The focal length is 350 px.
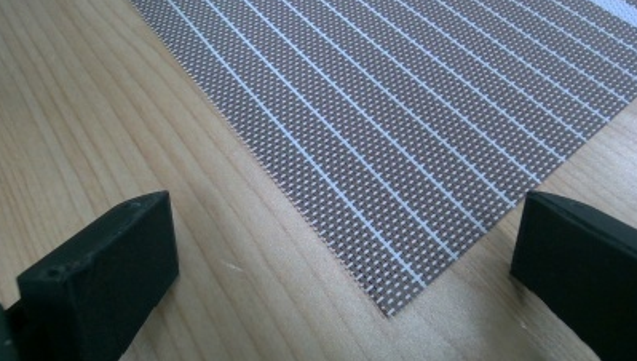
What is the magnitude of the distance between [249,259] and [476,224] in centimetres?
6.6

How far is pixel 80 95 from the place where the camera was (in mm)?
122

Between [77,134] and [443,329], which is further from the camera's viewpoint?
[77,134]

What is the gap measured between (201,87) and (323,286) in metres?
0.081

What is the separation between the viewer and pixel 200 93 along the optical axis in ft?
0.400

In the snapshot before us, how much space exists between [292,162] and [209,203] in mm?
28

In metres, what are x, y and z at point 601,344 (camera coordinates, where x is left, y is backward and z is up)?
(-0.051, -0.062, -0.030)

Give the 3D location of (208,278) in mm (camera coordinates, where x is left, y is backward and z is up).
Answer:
(30, -94, -27)

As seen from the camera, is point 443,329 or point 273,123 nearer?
point 443,329

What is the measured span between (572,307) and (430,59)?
0.094 m

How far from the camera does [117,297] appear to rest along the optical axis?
6.2cm

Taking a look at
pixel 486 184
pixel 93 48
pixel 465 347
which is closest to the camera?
pixel 465 347

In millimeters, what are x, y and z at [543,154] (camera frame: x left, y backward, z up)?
(-72, -111, 8)

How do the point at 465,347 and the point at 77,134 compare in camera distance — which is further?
the point at 77,134

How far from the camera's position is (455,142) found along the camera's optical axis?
113 mm

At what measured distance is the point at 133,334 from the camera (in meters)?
0.067

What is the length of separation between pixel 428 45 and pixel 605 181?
0.074 meters

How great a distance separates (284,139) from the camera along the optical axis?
0.372 ft

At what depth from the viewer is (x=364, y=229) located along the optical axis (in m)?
0.100

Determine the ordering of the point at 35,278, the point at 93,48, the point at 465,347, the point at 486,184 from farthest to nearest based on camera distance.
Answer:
the point at 93,48, the point at 486,184, the point at 465,347, the point at 35,278

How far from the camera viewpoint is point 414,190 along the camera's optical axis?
10.5 cm

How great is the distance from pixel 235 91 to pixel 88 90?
0.053m

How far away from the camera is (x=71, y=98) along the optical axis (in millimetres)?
121
